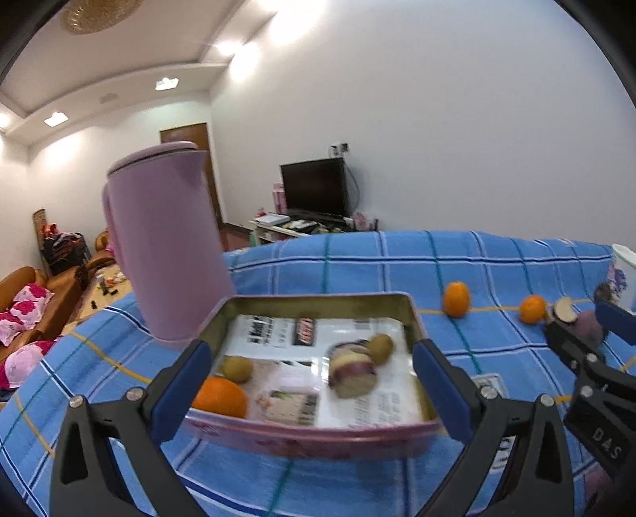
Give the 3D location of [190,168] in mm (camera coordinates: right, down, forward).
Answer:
(-127, -110, 217)

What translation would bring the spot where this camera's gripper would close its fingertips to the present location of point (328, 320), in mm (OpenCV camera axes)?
(20, 19, 134)

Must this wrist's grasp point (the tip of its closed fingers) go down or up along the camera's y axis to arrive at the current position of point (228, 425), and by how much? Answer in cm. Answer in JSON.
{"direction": "down", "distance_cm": 6.2}

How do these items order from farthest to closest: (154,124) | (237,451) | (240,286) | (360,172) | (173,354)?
(154,124), (360,172), (240,286), (173,354), (237,451)

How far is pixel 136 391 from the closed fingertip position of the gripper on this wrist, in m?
0.092

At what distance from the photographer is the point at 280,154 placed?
232.2 cm

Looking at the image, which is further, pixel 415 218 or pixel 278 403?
pixel 415 218

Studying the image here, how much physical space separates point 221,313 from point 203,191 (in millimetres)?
141

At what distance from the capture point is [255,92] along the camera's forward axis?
226.0cm

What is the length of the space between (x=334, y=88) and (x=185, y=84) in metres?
3.107

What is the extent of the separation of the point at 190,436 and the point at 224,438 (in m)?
0.044

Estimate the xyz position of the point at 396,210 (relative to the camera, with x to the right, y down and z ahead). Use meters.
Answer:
(0.576, -0.418, 1.535)

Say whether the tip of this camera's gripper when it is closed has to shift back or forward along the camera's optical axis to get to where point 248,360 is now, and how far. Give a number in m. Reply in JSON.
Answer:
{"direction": "forward", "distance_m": 0.083}

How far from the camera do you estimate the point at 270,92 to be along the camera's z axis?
80.87 inches

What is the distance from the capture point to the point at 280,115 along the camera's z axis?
2.096 m

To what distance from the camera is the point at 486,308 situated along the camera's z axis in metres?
0.252

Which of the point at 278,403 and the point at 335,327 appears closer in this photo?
the point at 278,403

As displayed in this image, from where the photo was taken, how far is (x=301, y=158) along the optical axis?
6.863ft

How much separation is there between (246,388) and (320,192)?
1.820 meters

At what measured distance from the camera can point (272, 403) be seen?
0.183m

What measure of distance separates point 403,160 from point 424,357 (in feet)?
5.102

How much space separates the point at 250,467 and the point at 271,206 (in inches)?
112.79

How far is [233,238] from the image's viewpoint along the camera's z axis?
3631mm

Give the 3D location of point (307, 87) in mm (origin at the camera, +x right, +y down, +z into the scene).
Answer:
(-35, -1612, 1677)

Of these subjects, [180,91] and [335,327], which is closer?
[335,327]

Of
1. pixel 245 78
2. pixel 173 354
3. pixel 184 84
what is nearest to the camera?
pixel 173 354

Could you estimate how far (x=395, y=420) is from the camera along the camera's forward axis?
0.500 ft
